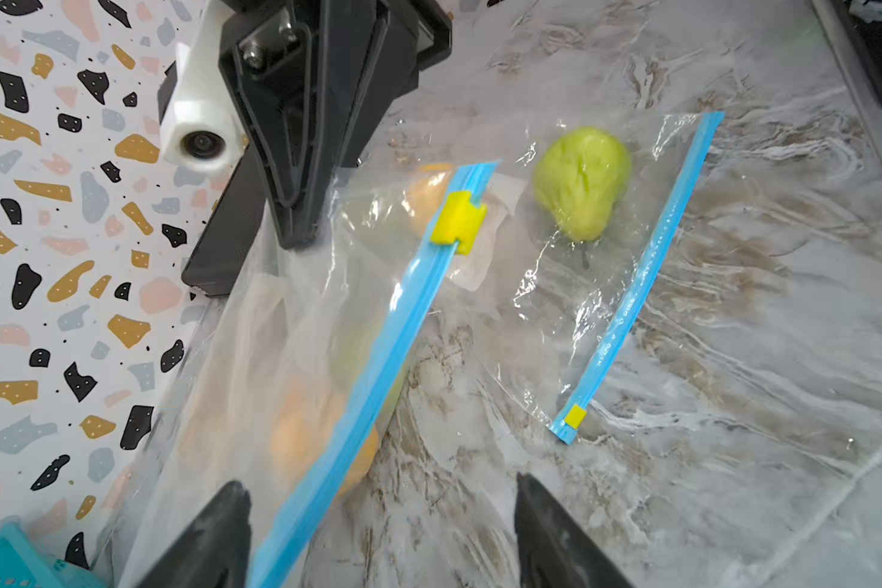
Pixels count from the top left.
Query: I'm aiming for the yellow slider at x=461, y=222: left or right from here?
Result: right
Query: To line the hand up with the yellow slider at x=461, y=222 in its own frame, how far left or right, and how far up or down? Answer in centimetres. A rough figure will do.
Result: 2 cm to the right, 5 cm up
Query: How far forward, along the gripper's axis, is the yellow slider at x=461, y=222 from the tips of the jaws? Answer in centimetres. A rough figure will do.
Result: 4 cm
